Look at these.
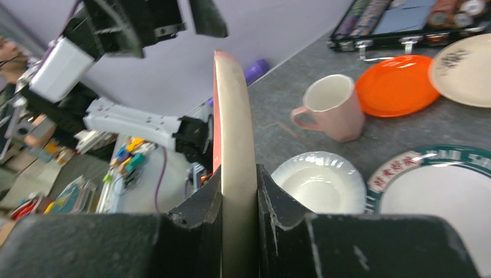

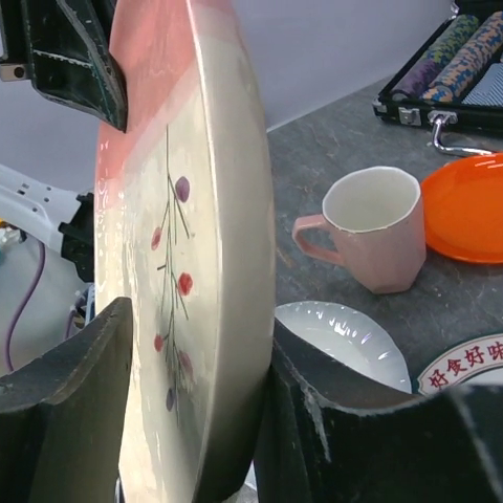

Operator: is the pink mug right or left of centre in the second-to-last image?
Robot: right
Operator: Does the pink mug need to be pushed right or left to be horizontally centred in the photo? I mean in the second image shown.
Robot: left
